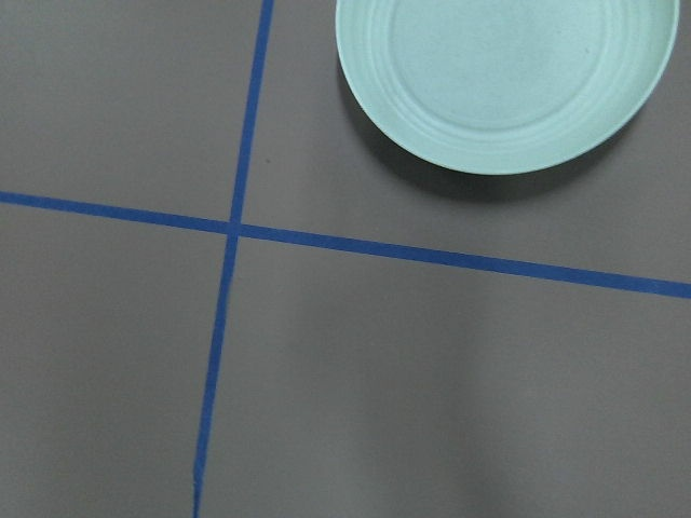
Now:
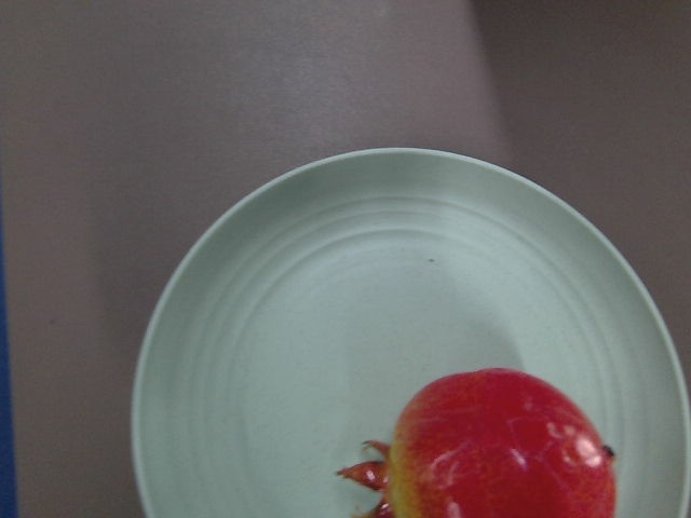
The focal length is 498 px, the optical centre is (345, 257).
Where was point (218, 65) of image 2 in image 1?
out of view
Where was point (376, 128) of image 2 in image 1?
out of view
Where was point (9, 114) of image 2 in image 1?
out of view
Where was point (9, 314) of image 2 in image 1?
out of view
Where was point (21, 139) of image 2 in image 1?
out of view
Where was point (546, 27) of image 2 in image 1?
out of view
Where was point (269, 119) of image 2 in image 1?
out of view
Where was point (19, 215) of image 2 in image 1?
out of view
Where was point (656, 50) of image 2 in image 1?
out of view
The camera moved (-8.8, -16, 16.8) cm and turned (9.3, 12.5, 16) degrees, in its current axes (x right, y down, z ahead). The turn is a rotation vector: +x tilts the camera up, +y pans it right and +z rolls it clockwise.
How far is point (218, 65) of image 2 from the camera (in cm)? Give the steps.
Match in image 1: out of view, so can't triangulate
Depth by eye ≈ 26.5 cm
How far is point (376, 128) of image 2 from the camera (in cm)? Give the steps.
Match in image 1: out of view, so can't triangulate
Depth by eye ≈ 25.7 cm
